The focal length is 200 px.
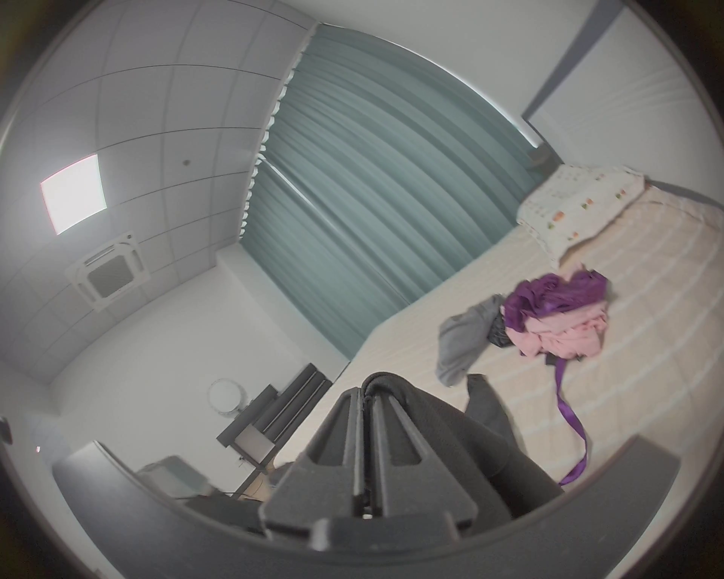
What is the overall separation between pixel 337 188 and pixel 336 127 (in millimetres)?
578

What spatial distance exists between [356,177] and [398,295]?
122.5cm

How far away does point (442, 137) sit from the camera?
3.764 feet

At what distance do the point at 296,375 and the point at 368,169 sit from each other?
2.850 metres

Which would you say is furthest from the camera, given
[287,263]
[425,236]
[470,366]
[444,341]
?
[287,263]

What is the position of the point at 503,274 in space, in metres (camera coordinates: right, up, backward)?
(0.620, 0.069, -0.734)

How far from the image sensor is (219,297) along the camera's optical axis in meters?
2.765

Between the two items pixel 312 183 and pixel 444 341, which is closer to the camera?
pixel 444 341

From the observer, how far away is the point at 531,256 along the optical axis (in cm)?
62.0

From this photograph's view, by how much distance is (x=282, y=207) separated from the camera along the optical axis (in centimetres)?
221.7

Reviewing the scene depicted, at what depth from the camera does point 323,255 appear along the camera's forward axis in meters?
2.263

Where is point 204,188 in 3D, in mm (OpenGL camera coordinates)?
(-1842, 1193, -1740)

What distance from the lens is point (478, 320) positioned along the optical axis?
520 millimetres

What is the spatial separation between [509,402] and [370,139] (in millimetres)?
1855

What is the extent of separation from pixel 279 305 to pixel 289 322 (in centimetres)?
32.1

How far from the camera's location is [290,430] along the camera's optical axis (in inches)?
83.14

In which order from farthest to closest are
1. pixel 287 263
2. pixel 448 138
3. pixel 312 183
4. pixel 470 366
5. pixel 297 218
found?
pixel 287 263 → pixel 297 218 → pixel 312 183 → pixel 448 138 → pixel 470 366

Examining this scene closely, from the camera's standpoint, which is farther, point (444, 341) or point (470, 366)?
point (444, 341)

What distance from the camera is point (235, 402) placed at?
7.236 ft

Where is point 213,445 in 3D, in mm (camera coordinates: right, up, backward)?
(-1951, -2056, -1750)

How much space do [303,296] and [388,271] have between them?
4.858 ft

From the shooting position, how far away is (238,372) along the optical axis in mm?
2422

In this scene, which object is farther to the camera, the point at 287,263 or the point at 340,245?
the point at 287,263
